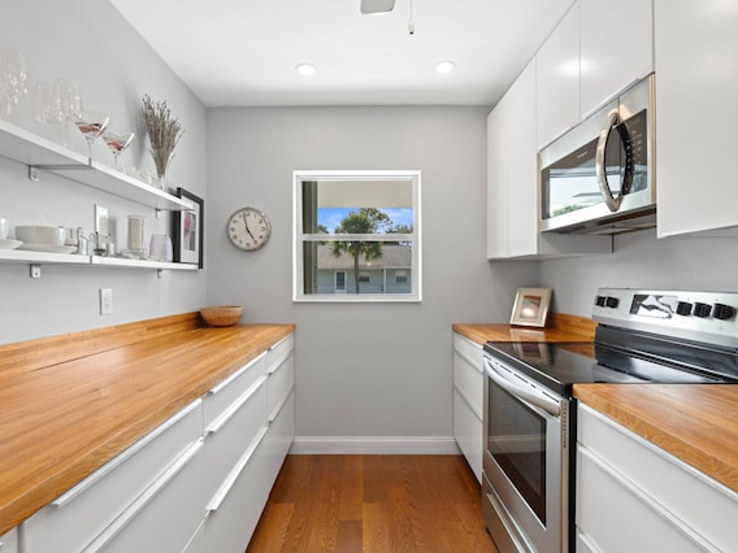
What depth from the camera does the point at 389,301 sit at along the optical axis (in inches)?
127

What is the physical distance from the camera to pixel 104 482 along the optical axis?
2.81 ft

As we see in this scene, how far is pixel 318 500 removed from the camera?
252cm

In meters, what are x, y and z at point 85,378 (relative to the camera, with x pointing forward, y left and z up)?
(1.38, 0.88, -0.31)

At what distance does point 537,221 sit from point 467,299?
1.01 metres

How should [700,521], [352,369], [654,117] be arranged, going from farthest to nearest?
1. [352,369]
2. [654,117]
3. [700,521]

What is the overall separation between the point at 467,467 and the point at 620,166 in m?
2.15

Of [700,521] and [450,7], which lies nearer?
[700,521]

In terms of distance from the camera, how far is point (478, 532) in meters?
2.22

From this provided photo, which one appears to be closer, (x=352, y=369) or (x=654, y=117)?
(x=654, y=117)

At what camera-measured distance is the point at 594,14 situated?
5.70 ft

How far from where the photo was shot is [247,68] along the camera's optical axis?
2.68m

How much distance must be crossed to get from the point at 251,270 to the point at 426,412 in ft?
5.27

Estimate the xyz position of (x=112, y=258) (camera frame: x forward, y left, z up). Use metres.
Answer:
(1.67, 0.96, 0.07)

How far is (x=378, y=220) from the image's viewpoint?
3421 mm

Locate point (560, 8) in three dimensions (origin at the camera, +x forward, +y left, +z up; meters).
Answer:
(2.14, -0.90, 1.26)

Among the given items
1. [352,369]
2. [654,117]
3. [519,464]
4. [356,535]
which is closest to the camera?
[654,117]

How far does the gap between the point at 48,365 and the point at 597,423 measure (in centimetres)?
178

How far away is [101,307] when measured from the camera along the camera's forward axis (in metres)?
1.92

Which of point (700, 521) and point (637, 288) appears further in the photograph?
point (637, 288)

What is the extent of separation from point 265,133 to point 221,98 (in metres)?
0.36

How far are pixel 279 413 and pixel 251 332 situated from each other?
0.51 metres

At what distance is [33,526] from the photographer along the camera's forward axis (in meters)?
0.66
